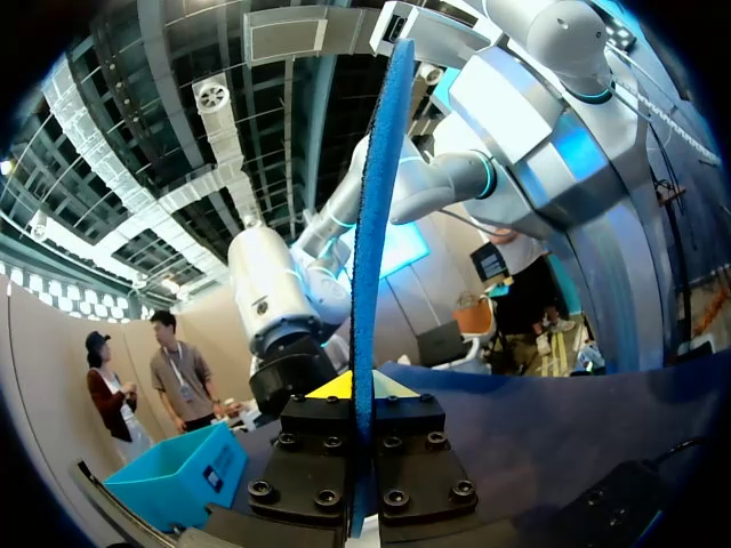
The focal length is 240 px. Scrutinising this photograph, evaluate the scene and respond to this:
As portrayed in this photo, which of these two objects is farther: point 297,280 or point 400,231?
point 400,231

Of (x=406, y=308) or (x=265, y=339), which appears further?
(x=406, y=308)

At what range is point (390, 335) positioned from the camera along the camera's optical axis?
7.133 ft

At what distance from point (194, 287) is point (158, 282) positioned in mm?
1146

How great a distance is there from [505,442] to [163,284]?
7541 mm

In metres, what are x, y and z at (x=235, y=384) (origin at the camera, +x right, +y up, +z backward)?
(-1.333, -1.090, -2.100)

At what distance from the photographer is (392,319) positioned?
2200 mm

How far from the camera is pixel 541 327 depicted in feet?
6.080

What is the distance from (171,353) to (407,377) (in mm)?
1732

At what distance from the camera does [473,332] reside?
167.0cm

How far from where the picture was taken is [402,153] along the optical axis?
0.394m

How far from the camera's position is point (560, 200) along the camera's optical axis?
32.3 centimetres

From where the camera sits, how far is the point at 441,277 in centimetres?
233.0

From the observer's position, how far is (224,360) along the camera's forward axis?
2138 millimetres

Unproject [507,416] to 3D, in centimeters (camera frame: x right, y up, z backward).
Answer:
(23.2, -22.0, -29.3)

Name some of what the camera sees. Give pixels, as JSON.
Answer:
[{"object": "insole", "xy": [371, 228]}]

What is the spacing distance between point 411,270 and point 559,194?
1.876 meters

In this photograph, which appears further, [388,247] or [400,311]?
[400,311]
